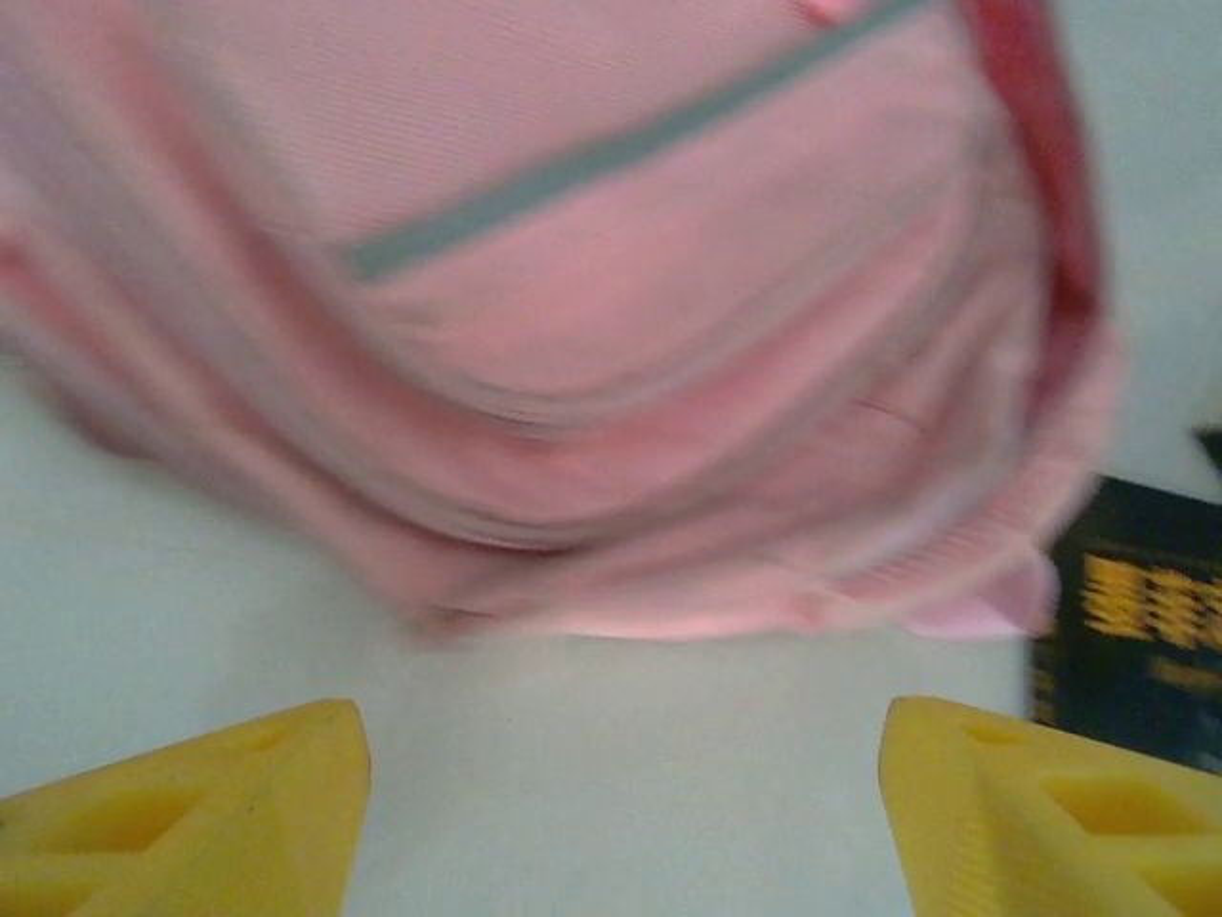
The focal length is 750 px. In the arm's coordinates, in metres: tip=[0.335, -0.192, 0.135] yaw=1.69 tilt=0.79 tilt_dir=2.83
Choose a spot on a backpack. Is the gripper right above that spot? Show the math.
Backpack: at (680, 319)
Where the gripper would land: (453, 692)
Offset right in the image ~ 0.039 m
Offset up in the image ~ 0.086 m
Image right, in the arm's axes = (cos(yaw), sin(yaw)) = (cos(1.69), sin(1.69)) = (-0.119, 0.993)
Image up, in the arm's axes = (-sin(yaw), cos(yaw)) = (-0.993, -0.119)
Move = offset right * image right + offset up * image up = 0.039 * (-0.119, 0.993) + 0.086 * (-0.993, -0.119) = (-0.090, 0.028) m
New position = tip + move = (0.335, -0.192) + (-0.090, 0.028) = (0.245, -0.164) m
Length of the move = sqrt((-0.090)**2 + 0.028**2) = 0.094 m
Lined up (within 0.02 m)? 0.094 >= 0.02, so no
